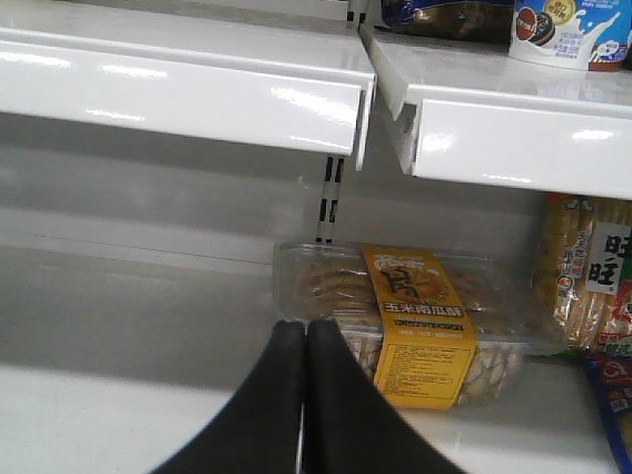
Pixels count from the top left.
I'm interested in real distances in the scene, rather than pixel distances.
The straight-line distance between the spot at pixel 266,57 and the spot at pixel 246,108 is 3 centimeters.
The straight-line distance between the spot at pixel 425,394 and the spot at pixel 149,396 is 23 centimeters.
The straight-line distance between the spot at pixel 299,181 and the spot at pixel 466,156 is 42 centimeters.
